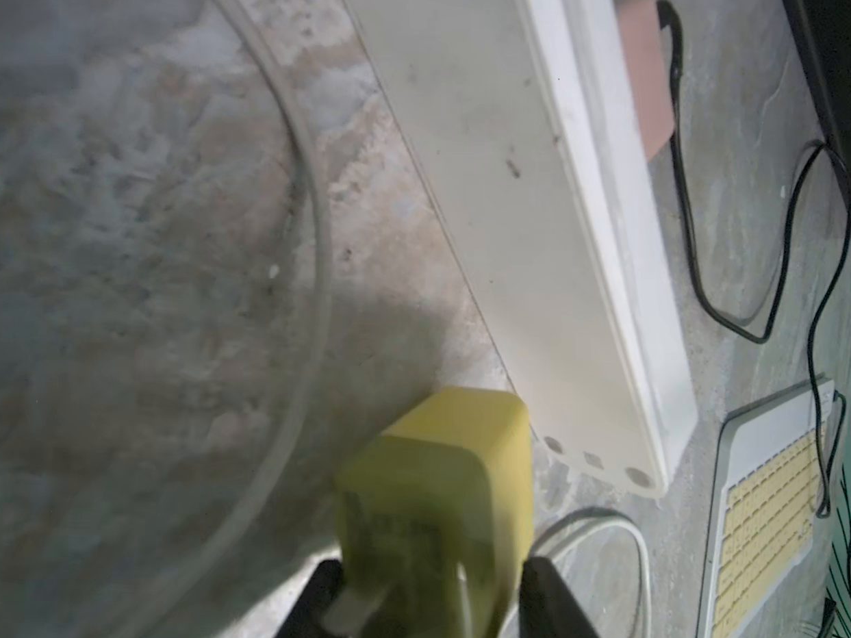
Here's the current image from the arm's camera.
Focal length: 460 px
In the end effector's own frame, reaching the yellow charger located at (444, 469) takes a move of 0.1 inches to the right, 1.0 inches up and 0.1 inches forward.
